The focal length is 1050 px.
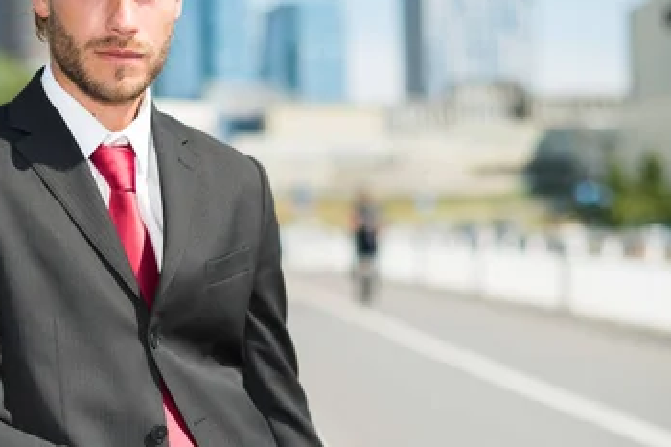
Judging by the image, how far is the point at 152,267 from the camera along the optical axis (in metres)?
1.70

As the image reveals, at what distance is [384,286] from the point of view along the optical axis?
98.8 feet

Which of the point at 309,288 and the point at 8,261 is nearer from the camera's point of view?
the point at 8,261

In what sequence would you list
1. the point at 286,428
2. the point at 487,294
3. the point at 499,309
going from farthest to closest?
the point at 487,294
the point at 499,309
the point at 286,428

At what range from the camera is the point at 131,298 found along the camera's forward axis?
1.64 meters

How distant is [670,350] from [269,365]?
1274cm

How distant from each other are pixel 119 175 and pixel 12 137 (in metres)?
0.18

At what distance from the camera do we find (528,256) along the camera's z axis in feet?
74.1

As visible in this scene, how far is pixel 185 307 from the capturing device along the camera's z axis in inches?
66.3

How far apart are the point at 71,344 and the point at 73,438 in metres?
0.14

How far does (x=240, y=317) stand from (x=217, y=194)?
0.22 metres

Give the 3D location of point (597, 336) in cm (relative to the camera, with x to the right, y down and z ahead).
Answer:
(386, 167, 1574)

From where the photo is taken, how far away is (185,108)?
26.1 ft

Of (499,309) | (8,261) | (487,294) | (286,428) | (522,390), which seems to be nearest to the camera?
(8,261)

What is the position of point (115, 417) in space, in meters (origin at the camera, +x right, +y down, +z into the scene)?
(-0.34, 0.30, 1.61)

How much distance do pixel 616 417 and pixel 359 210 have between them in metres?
12.3

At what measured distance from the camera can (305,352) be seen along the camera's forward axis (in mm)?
14552

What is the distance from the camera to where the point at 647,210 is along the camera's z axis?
8123 centimetres

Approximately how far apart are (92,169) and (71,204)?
11cm

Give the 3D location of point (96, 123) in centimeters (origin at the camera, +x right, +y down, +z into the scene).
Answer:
(-40, -17, 172)

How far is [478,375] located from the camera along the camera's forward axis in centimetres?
1210

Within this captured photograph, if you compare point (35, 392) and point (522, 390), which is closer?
point (35, 392)

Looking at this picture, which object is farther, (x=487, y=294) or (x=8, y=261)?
(x=487, y=294)
